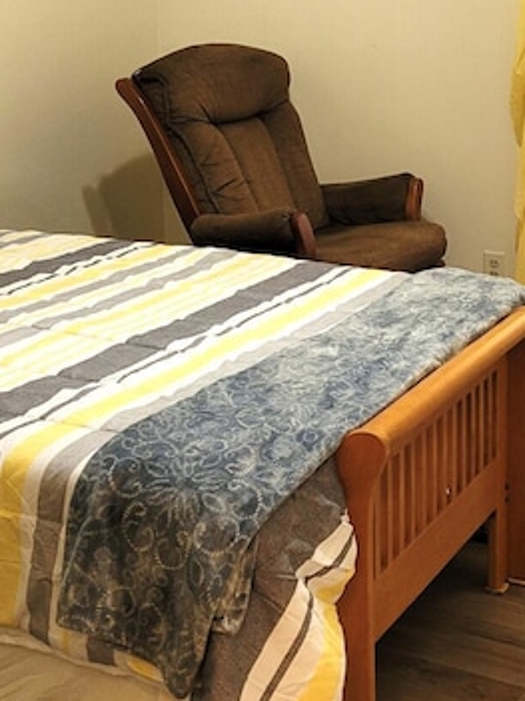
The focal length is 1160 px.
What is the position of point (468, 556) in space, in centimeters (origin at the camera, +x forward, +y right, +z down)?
(310, 53, 52)

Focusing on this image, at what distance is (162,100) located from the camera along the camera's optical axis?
13.4 ft

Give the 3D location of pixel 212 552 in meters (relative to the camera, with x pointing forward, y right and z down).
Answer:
(1.79, -0.07, 0.29)

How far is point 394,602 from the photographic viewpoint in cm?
232

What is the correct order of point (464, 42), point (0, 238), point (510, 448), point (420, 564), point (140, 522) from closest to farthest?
point (140, 522) → point (420, 564) → point (510, 448) → point (0, 238) → point (464, 42)

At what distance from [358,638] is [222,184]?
2278mm

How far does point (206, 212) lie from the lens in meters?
4.12

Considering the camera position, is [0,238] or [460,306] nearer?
[460,306]

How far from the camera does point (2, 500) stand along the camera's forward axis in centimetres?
198

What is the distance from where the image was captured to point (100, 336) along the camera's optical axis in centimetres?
253

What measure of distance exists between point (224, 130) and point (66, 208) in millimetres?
747

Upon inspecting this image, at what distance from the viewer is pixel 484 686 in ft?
8.29

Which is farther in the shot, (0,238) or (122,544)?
(0,238)

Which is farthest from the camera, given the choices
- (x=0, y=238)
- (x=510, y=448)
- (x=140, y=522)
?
(x=0, y=238)

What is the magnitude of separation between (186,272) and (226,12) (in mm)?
2201

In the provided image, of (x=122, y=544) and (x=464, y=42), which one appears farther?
(x=464, y=42)

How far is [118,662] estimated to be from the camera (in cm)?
193

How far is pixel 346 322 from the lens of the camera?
2599 mm

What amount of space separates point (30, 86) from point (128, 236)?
924mm

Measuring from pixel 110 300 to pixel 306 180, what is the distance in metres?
1.84

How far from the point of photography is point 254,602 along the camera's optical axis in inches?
73.2

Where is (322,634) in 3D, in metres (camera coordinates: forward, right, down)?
(1.90, 0.09, 0.43)

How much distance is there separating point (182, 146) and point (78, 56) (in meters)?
0.75
